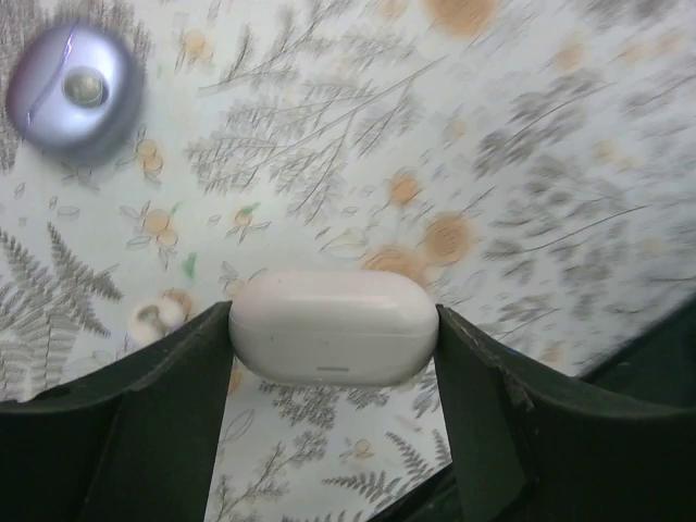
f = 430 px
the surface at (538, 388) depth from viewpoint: 0.080 m.
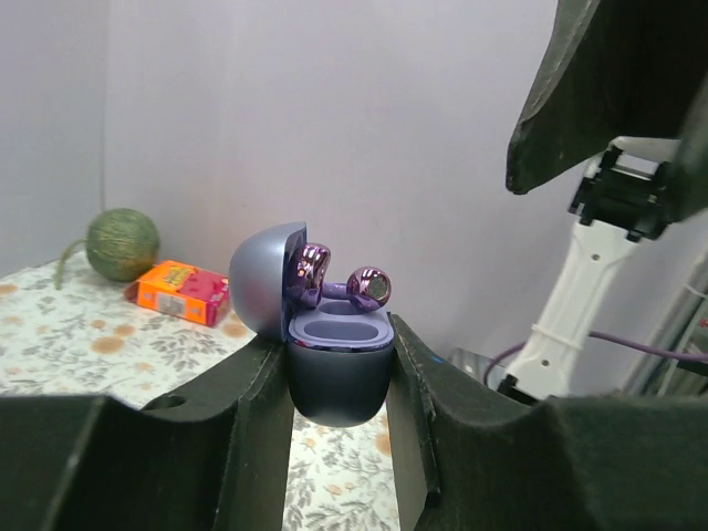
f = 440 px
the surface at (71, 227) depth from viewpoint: 0.808 m.
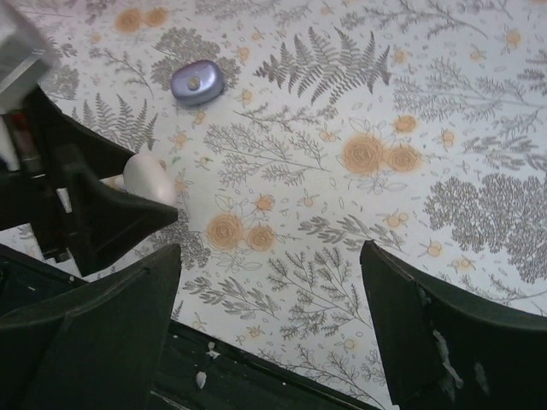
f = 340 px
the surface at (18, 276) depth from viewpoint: 0.415 m.
